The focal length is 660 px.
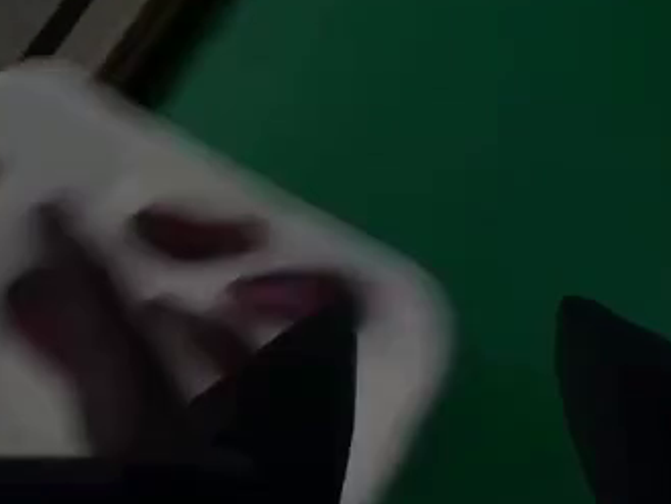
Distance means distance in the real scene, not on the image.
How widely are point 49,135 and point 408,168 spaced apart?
0.490ft

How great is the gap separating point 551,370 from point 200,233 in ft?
0.518

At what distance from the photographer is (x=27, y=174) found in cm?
28.8

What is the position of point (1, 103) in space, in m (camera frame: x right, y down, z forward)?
(-0.128, -0.058, 0.264)

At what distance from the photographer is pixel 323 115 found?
30.7cm

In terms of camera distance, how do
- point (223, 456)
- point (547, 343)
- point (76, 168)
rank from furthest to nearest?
1. point (76, 168)
2. point (547, 343)
3. point (223, 456)

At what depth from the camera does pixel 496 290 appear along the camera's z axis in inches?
10.46

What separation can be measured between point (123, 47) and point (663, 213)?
0.260 metres

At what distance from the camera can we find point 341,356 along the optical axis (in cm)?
8.8

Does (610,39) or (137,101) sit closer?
(610,39)

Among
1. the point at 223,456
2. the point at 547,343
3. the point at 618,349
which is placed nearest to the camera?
the point at 223,456

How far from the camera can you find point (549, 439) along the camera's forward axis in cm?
24.7

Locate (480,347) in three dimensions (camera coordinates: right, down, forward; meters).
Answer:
(0.058, 0.038, 0.262)

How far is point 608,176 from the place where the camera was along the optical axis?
262 mm

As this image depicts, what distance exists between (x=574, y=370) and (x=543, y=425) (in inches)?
6.62

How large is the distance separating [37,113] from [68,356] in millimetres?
101

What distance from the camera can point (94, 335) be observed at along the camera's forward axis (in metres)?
0.291

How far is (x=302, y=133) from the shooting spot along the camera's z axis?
0.308m

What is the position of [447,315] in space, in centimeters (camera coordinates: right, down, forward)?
(4.6, 2.6, 27.0)

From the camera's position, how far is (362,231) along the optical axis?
11.36 inches

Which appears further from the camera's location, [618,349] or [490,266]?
[490,266]

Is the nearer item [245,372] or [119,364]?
[245,372]

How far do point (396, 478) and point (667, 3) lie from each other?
232 millimetres
